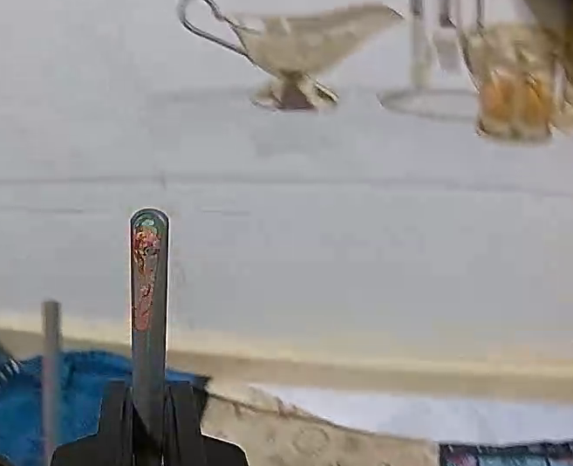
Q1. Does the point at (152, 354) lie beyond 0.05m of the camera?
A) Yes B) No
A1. A

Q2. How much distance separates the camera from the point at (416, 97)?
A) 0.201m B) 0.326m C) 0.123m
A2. B

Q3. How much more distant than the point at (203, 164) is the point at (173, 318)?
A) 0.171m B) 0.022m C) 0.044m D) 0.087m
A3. D

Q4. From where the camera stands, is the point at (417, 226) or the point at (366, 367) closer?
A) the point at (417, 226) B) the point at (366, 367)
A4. A

